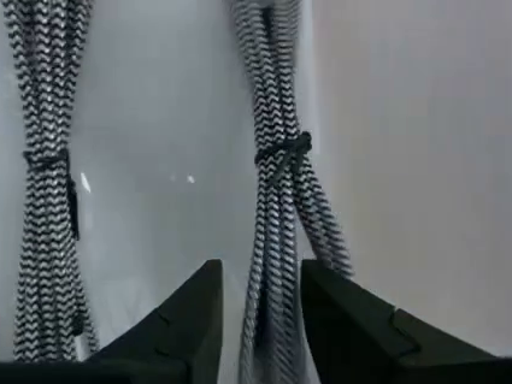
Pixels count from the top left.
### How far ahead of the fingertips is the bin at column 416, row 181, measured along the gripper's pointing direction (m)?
0.062 m.

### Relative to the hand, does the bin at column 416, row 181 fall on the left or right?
Right.

